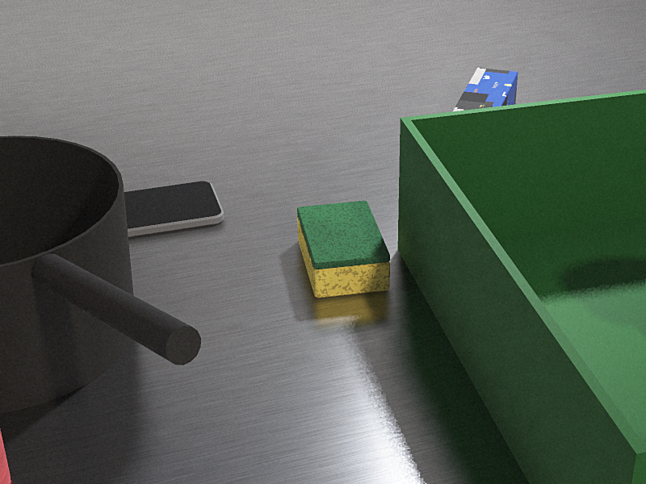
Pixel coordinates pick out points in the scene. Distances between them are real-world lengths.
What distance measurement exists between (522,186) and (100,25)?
27.50 inches

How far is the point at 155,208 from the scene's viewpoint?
0.987 meters

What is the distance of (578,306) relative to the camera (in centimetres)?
85.5

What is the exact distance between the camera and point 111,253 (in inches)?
30.49

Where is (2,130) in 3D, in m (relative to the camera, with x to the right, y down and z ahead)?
(-0.329, -0.115, 1.152)

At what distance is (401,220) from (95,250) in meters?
0.269

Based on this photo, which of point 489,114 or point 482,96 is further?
point 482,96

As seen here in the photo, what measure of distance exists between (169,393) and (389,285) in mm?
202

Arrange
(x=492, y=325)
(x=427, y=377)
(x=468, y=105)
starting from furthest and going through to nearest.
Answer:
(x=468, y=105), (x=427, y=377), (x=492, y=325)

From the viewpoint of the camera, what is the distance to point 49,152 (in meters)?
0.869

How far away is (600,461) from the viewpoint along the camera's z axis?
583mm

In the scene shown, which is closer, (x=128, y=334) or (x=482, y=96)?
(x=128, y=334)

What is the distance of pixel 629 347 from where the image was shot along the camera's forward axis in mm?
809

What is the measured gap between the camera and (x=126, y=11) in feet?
4.782

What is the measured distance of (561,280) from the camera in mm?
886

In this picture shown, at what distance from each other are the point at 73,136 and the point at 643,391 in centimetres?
63.3

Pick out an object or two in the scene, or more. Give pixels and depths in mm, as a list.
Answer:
- sponge (342, 249): 875 mm

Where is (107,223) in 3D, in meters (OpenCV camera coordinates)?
(-0.145, -0.012, 0.761)
